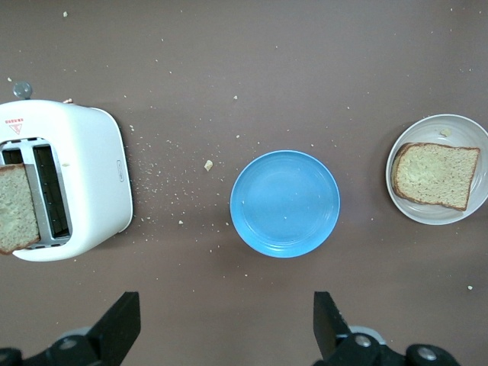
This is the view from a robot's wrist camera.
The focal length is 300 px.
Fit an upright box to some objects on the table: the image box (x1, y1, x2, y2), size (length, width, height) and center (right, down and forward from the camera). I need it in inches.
- blue plate: [230, 150, 340, 258], [7.5, 7.5, 0.7], [2.9, 1.6, 21.4] in

